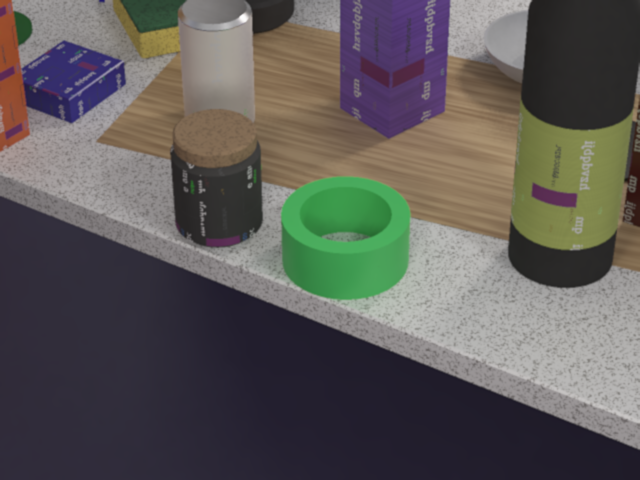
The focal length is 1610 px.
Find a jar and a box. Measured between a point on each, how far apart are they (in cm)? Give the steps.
Jar: at (216, 178), depth ≈ 131.9 cm
Box: at (71, 80), depth ≈ 153.1 cm
Difference across the image ≈ 18.2 cm
Depth difference = 153.1 - 131.9 = 21.2 cm
Distance = √(difference across the image² + depth difference²) = √(18.2² + 21.2²) = 27.9 cm
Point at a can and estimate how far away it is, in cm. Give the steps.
Location: (217, 56)
Opposite edges: (181, 62), (252, 60)
Apparent size = √((252 - 181)² + (62 - 60)²) = 71 px
Real size ≈ 6.4 cm
Distance from the camera = focal length × real size / apparent size = 1610 × 6.4 / 71 = 145.1 cm
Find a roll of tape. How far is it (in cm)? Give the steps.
Location: (345, 260)
Opposite edges: (282, 238), (409, 238)
Apparent size = 409 - 282 = 127 px
Real size ≈ 10.3 cm
Distance from the camera = focal length × real size / apparent size = 1610 × 10.3 / 127 = 130.6 cm
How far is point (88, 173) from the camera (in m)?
1.458
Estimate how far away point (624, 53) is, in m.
1.196
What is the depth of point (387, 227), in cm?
131.2
